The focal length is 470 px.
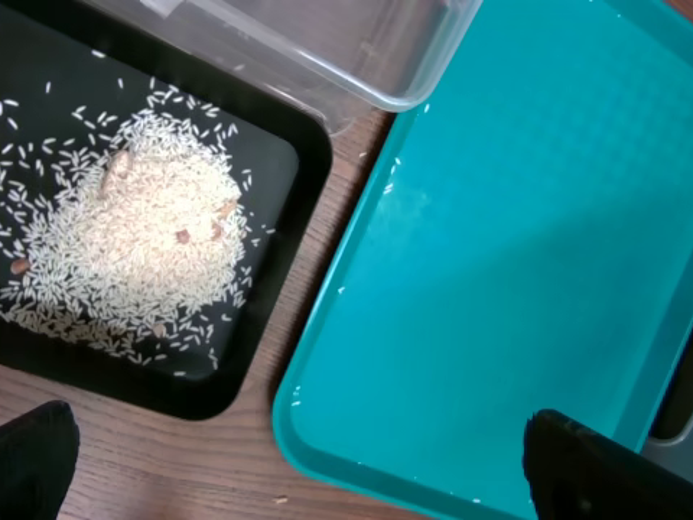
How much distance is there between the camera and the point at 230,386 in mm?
291

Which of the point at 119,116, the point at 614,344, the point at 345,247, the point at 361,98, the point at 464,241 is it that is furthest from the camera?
the point at 614,344

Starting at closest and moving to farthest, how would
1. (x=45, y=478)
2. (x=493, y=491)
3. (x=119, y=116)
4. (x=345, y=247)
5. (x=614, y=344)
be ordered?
1. (x=45, y=478)
2. (x=119, y=116)
3. (x=345, y=247)
4. (x=493, y=491)
5. (x=614, y=344)

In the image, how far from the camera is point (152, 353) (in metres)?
0.284

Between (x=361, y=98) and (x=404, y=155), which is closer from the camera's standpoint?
(x=361, y=98)

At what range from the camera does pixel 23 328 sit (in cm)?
25.8

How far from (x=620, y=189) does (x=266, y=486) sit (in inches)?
13.80

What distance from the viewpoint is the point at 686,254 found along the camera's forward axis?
1.367 ft

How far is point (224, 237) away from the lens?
0.291 meters

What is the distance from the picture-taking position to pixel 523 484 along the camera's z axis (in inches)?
15.11

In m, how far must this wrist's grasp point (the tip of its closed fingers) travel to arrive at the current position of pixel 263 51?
0.175

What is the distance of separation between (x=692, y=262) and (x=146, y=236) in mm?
433

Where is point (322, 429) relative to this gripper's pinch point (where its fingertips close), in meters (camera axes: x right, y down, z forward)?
(-0.007, 0.084, 0.232)

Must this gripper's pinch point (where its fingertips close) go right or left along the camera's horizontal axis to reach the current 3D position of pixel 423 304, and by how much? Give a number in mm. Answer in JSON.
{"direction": "right", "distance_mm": 64}

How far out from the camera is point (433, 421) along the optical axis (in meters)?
0.354

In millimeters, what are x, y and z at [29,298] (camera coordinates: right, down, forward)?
(-186, 22, 257)

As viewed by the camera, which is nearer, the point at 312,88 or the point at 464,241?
the point at 312,88

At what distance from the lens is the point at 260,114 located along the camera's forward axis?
0.932 ft

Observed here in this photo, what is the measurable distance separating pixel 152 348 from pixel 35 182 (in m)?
0.119

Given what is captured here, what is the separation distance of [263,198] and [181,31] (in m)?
0.106

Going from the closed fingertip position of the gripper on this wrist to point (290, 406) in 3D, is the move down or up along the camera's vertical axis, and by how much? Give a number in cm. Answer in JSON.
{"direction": "down", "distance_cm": 6.5}

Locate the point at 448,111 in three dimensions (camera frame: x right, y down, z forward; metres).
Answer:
(0.070, -0.103, 0.336)

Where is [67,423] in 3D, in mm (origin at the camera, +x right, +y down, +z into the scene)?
(-55, 32, 87)

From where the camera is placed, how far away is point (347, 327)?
0.325 meters

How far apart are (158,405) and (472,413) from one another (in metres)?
0.229

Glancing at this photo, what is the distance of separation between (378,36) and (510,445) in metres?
0.317
